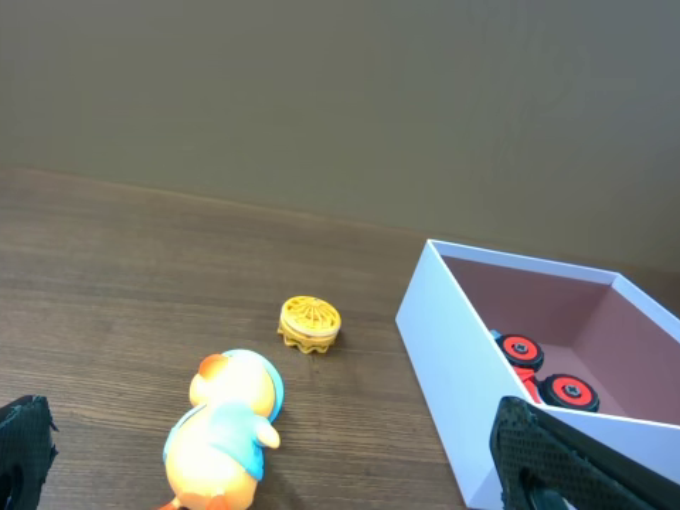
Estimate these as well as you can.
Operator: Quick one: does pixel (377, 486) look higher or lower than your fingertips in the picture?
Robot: lower
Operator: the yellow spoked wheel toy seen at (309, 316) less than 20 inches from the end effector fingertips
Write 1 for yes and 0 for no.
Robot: 1
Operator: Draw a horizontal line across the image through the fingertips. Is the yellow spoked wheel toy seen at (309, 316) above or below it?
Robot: above
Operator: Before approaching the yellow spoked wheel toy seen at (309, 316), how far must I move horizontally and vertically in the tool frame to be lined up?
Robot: 1.2 inches to the right, 5.6 inches down
